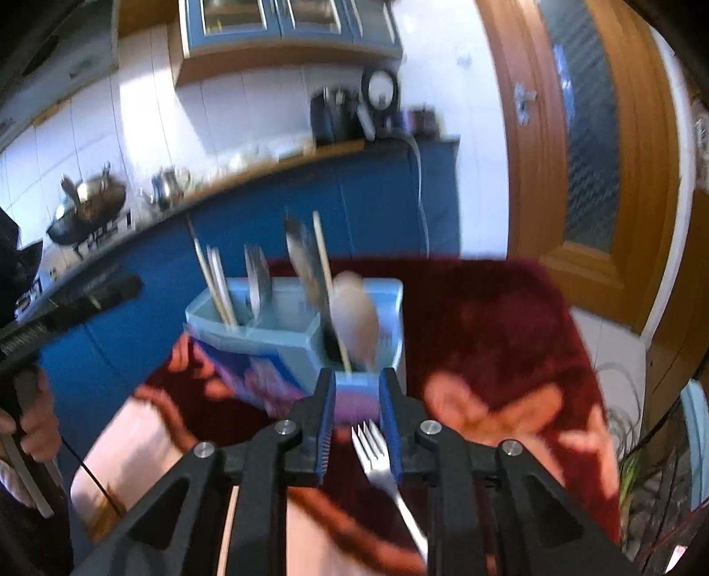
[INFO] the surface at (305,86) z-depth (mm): 1023
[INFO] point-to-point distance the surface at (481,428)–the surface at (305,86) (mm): 1522
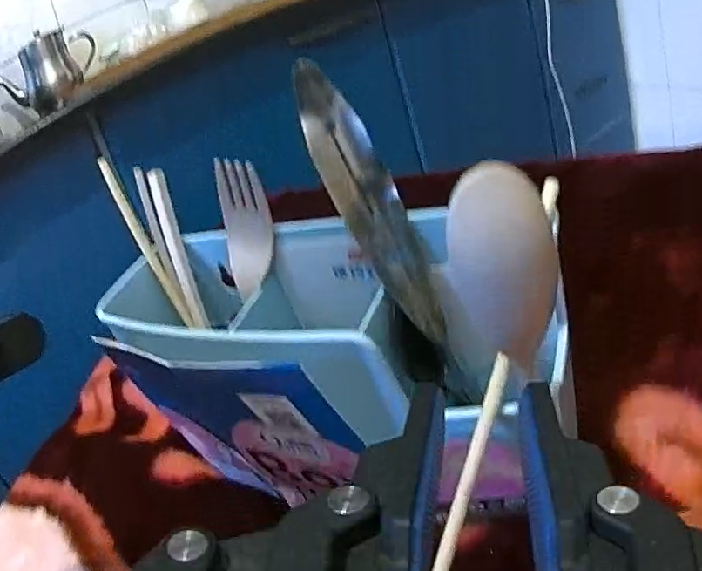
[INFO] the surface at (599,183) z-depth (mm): 377
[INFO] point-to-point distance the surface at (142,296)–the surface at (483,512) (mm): 183
